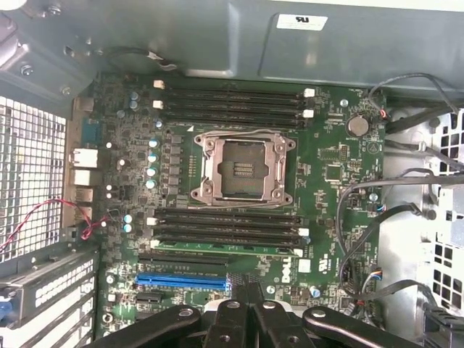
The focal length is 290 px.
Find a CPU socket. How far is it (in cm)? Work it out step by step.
Pixel: (243, 162)
Edges: (202, 165), (284, 170)
Size in the image = √((284 − 202)² + (170 − 165)²) = 82 px
True size ≈ 8.3 cm
Depth = focal length × true size ÷ size in the image = 290 × 8.3 ÷ 82 = 29.4 cm
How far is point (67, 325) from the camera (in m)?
0.245
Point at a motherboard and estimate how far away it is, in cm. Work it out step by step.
Pixel: (226, 173)
Edges: (91, 205), (335, 211)
Size in the image = √((335 − 91)² + (211 − 205)²) = 244 px
True size ≈ 25.0 cm
Depth = focal length × true size ÷ size in the image = 290 × 25.0 ÷ 244 = 29.7 cm
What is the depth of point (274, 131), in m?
0.290
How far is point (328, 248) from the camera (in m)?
0.294
